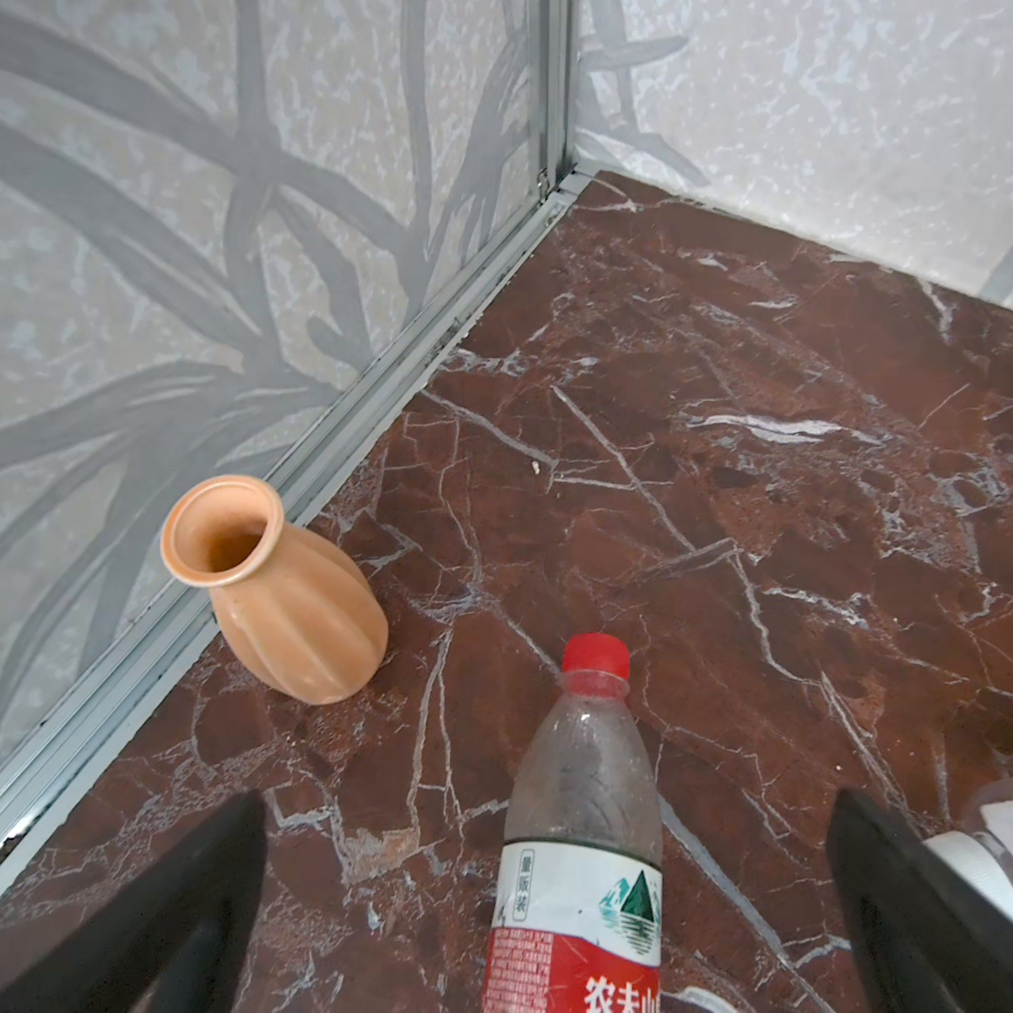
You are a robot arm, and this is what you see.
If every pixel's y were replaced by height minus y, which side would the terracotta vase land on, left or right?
left
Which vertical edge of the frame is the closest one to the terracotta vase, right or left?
left
